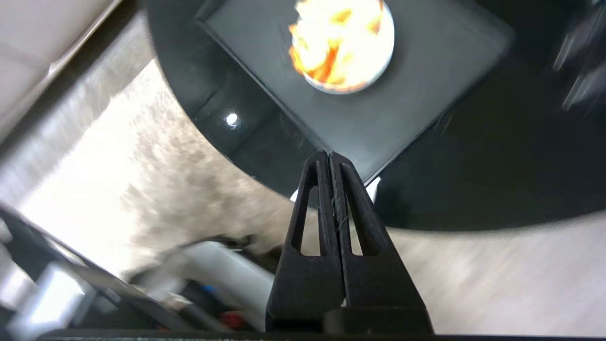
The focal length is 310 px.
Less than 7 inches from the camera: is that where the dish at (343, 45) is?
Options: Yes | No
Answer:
No
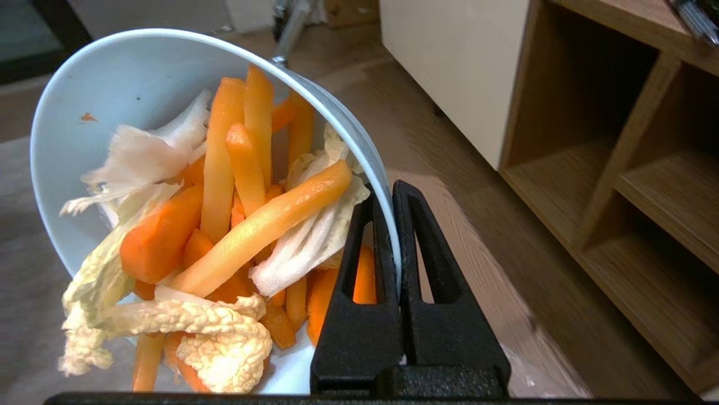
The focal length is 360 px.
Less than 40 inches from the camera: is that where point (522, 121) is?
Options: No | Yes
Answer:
Yes
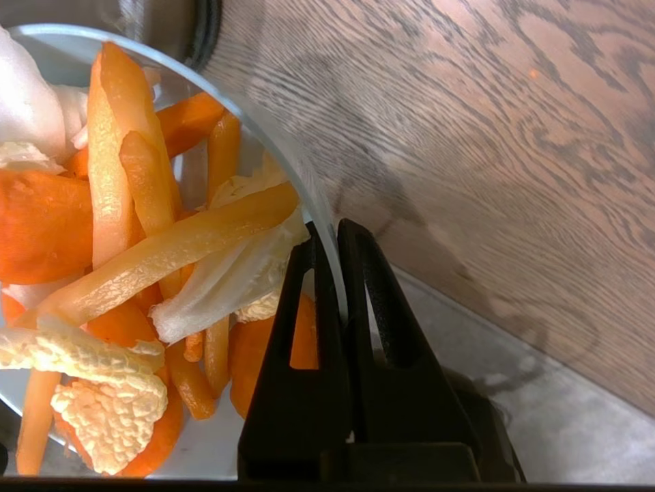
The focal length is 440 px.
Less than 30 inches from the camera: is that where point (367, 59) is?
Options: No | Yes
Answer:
Yes
